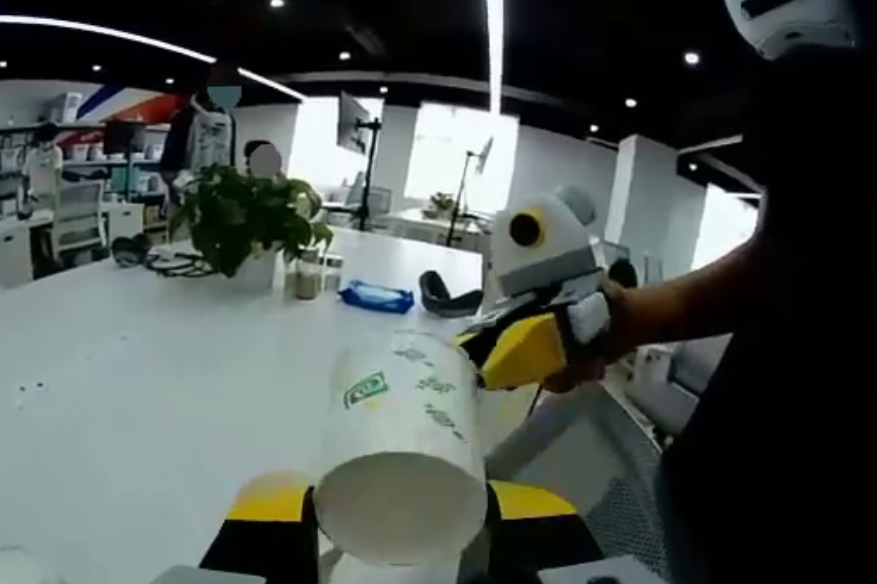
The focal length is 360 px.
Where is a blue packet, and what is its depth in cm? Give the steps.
Position in the image: (378, 297)
Opposite edges: (341, 290), (414, 305)
Span in pixels = √((414 − 341)² + (305 − 290)²) = 75 px
Actual span ≈ 17.7 cm
Distance from the camera = focal length × actual span ÷ span in pixels = 360 × 17.7 ÷ 75 = 85.0 cm
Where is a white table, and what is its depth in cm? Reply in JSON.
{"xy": [101, 403], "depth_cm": 34.6}
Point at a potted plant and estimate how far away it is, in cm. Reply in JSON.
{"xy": [243, 218], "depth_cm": 67.9}
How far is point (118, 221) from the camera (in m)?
2.228
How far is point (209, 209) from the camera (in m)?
0.668
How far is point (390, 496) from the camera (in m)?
0.091
